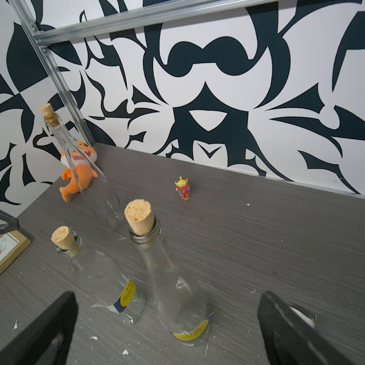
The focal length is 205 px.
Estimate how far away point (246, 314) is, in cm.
38.7
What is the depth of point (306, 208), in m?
0.509
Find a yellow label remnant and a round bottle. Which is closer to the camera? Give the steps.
Yellow label remnant: at (190, 334), depth ≈ 29.1 cm
Round bottle: at (174, 284), depth ≈ 22.3 cm
Depths: 22.3 < 29.1
Closer to the camera: round bottle
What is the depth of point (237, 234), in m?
0.501
